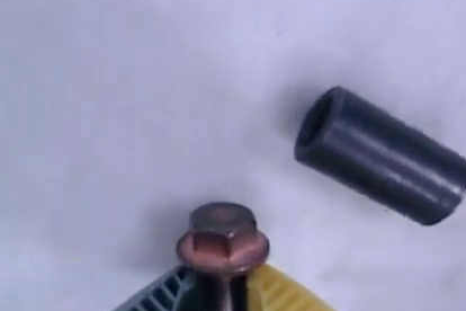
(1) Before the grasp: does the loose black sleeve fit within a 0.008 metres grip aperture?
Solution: No
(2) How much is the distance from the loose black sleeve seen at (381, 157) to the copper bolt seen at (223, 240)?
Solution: My estimate is 0.039 metres.
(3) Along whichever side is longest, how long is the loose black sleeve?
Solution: Approximately 0.040 metres.
